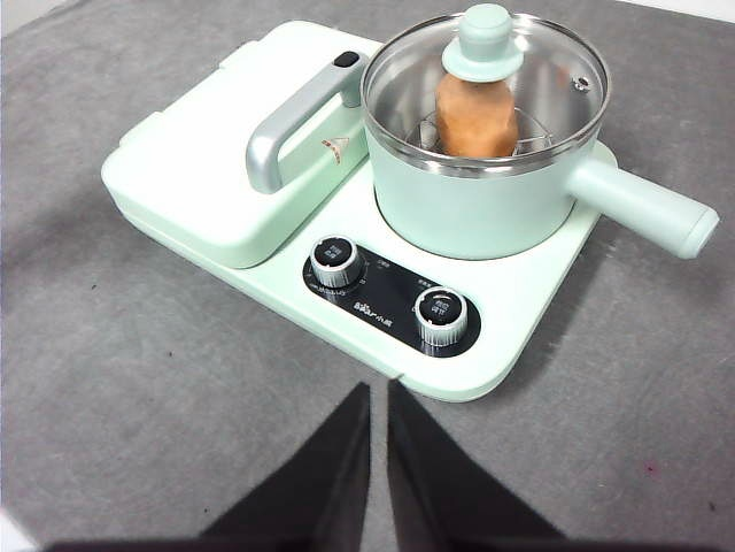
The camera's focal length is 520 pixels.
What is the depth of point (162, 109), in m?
0.60
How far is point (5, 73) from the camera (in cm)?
68.7
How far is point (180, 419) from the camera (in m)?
0.38
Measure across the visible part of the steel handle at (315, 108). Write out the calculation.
True span ≈ 13.4 cm
Endpoints: (248, 177), (367, 55)
Apparent span = sqrt((367 - 248)^2 + (177 - 55)^2) = 170 px
